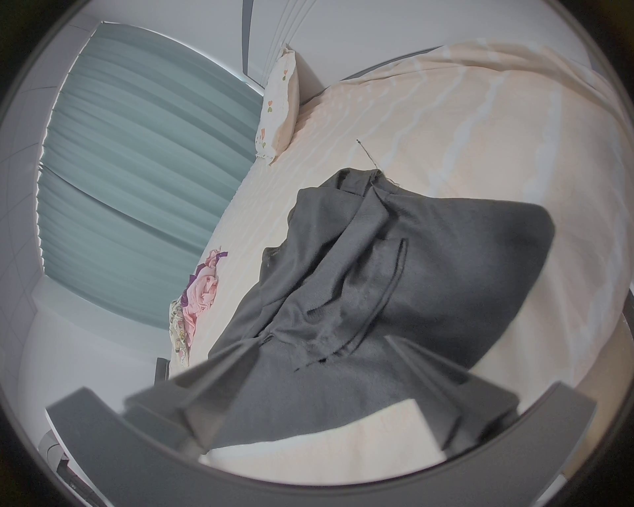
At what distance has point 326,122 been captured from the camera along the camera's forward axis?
37.9cm

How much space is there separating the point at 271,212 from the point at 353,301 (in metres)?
0.306

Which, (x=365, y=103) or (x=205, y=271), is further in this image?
(x=205, y=271)

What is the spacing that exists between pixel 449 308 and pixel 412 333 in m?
0.026

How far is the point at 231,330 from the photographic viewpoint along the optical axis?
26.2 cm

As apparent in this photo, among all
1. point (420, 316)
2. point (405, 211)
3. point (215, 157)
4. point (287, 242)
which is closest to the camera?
point (420, 316)

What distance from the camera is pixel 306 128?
19.07 inches

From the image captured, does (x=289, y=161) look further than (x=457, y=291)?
Yes

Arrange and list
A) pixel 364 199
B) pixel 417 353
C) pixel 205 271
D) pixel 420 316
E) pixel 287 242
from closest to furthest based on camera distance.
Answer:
pixel 417 353 < pixel 420 316 < pixel 364 199 < pixel 287 242 < pixel 205 271

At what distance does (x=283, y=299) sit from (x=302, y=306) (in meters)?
0.051

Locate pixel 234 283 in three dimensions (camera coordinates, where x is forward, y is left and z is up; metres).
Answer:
(0.377, 0.191, -0.071)

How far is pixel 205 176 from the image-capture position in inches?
50.37

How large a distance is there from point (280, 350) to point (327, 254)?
11.1 centimetres

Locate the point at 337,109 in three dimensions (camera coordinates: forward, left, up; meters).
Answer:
(0.373, -0.057, 0.387)

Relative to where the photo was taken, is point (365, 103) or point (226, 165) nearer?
point (365, 103)

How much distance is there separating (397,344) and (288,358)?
0.379 feet

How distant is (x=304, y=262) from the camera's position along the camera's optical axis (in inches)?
6.92

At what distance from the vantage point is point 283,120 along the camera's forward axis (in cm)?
48.8

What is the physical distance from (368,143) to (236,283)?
0.373 meters

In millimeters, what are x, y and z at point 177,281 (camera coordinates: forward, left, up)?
(1652, 1622, -320)

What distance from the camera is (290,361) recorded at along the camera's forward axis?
14.7cm

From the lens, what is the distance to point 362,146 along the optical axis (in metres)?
0.223

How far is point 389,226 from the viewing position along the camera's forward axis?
12.3 cm
